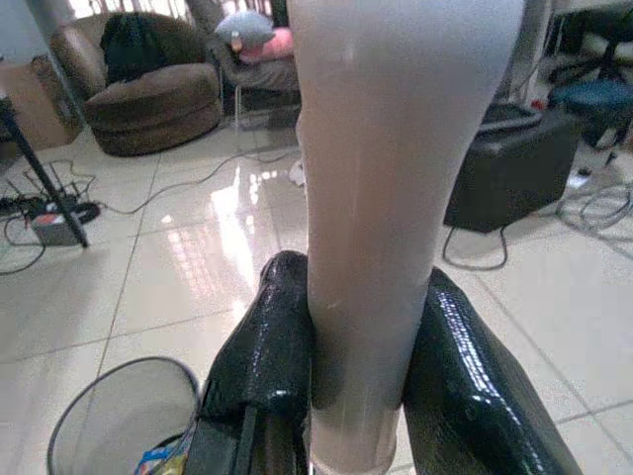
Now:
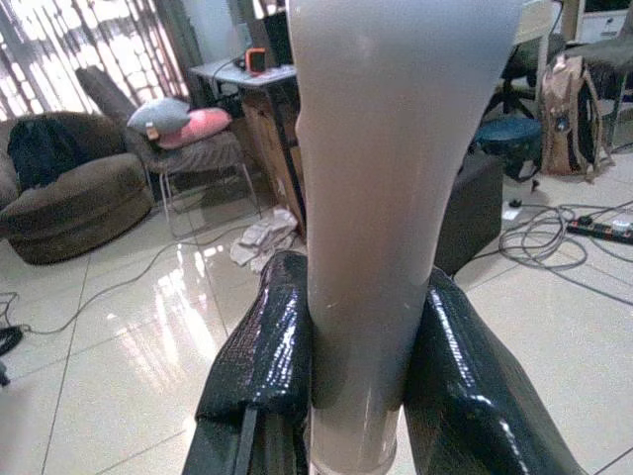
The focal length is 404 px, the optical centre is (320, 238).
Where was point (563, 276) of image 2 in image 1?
[617, 248]
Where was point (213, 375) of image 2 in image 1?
on the gripper
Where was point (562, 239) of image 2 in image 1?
[625, 214]
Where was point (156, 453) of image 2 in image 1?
[207, 324]
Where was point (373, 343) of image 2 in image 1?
on the gripper
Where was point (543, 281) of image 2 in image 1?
[596, 249]
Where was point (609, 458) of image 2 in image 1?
[617, 408]
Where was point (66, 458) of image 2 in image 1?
[132, 313]
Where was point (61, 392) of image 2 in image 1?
[130, 262]
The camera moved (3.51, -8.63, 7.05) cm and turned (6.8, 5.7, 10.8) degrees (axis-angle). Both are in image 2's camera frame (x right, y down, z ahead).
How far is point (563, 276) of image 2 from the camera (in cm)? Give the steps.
In image 1: (617, 248)
Lens distortion: small
Corrected for the turn = (617, 248) rotated by (-6.8, -5.7, -10.8) degrees = (561, 245)
Parallax in y = 245 - 276 = -31 px
Pixels from centre = 245 - 238 = 7 px
Depth = (focal length · move down - pixels from centre · move ahead) / parallax = (404 · (-8.63) - 7 · 7.05) / (-31) = (-3486.52 - 49.35) / (-31) = -3535.87 / (-31) = 114.1 cm
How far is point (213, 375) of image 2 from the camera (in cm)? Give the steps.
In image 1: it moves with the camera, so can't triangulate
Depth ≈ 6.3 cm
